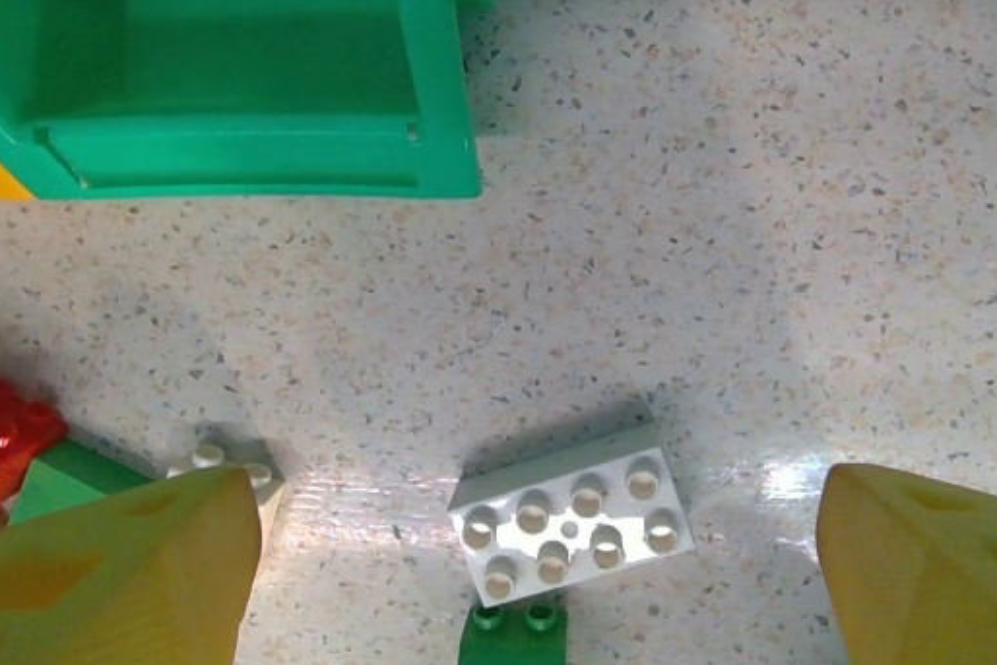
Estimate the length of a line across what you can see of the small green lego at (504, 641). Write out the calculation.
Real size ≈ 3.1 cm
Edges: (462, 641), (565, 641)
Size in the image = 565 − 462 = 103 px
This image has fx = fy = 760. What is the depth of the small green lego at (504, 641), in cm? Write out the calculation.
Distance = focal length × real size / size in the image = 760 × 3.1 / 103 = 22.9 cm
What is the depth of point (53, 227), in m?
0.238
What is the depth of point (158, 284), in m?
0.237
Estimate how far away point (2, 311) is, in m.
0.243
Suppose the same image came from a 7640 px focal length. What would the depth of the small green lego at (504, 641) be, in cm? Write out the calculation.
Distance = focal length × real size / size in the image = 7640 × 3.1 / 103 = 229.9 cm
